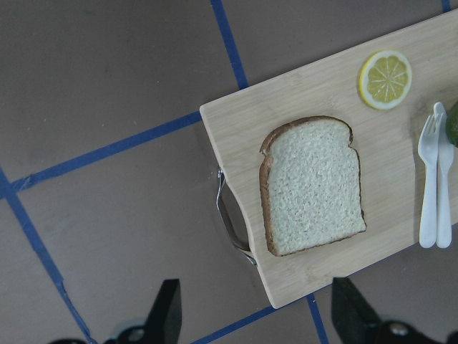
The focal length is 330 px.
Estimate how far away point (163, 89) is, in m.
0.31
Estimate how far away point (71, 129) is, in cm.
30.0
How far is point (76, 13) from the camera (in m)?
0.28
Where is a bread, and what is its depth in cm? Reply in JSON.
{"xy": [309, 171], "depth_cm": 33.1}
